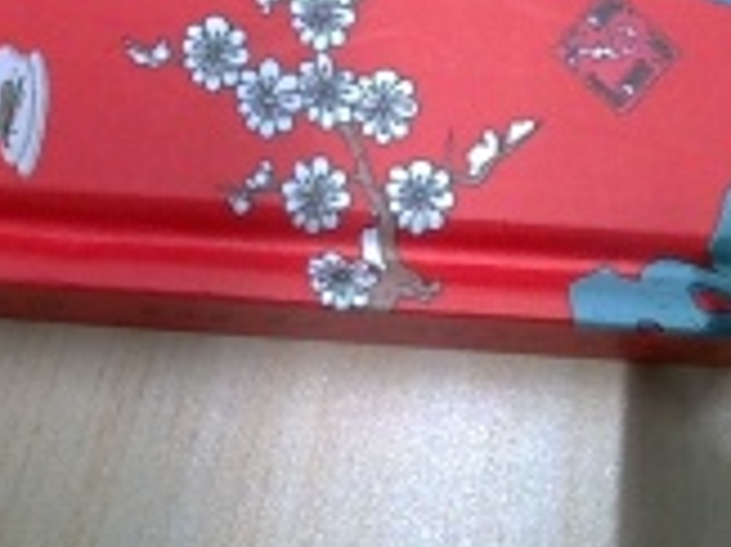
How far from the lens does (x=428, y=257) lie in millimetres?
92

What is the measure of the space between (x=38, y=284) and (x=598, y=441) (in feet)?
0.185

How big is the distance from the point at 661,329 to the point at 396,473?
0.028 meters

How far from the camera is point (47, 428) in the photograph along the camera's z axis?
3.61 inches

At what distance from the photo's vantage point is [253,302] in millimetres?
88

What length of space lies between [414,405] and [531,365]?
0.012m

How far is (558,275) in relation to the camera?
9.5 cm

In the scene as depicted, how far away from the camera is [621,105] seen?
9.8cm

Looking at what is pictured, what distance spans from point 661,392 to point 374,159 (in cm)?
3.4

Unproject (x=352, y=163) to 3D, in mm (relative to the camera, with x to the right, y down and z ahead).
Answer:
(-1, -10, 91)

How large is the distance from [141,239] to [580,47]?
4.7cm

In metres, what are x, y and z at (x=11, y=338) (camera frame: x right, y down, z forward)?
(-0.035, 0.007, 0.094)

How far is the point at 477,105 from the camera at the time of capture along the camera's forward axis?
95 mm

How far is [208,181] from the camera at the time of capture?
0.088 meters

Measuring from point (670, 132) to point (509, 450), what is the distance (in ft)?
0.113

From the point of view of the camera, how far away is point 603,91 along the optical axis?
9.8cm

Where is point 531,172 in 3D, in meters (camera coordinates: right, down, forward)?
(0.015, -0.010, 0.095)

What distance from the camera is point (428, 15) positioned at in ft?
0.313
